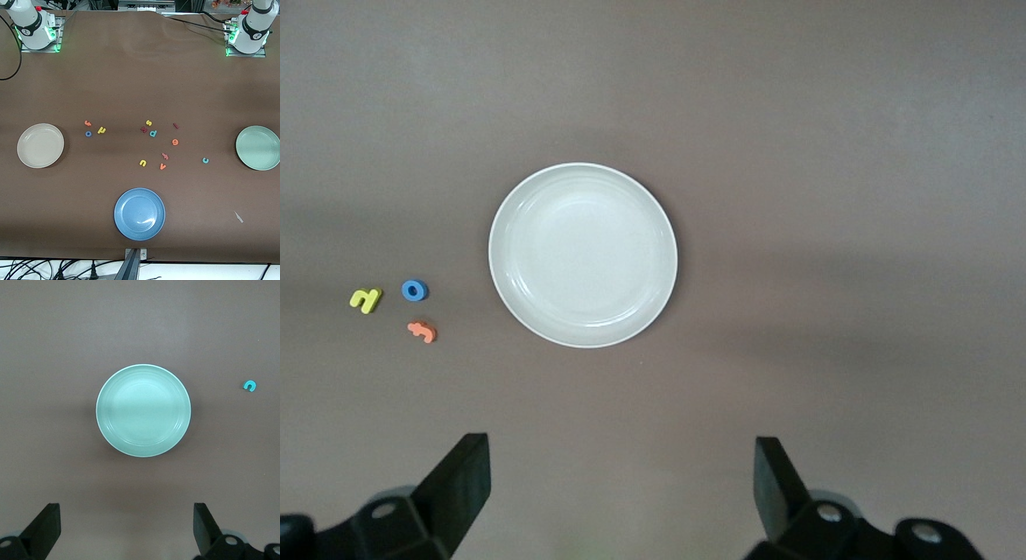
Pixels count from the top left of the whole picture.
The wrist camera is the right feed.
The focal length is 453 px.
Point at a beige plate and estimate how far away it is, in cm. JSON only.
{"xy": [583, 254], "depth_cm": 48.9}
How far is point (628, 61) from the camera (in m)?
0.44
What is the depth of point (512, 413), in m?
0.55
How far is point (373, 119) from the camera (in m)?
0.46
